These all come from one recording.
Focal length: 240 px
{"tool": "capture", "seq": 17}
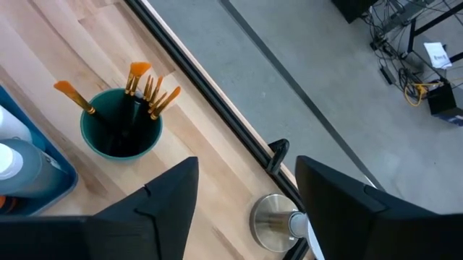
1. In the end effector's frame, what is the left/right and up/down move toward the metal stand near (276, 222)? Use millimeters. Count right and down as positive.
(+67, +234)
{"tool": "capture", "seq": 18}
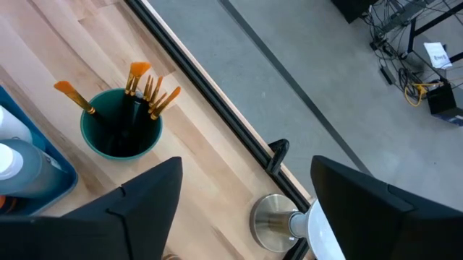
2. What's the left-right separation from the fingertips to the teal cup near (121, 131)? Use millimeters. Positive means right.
-160
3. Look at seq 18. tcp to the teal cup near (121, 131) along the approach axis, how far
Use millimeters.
201
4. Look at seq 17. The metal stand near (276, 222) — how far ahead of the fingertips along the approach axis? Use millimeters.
221
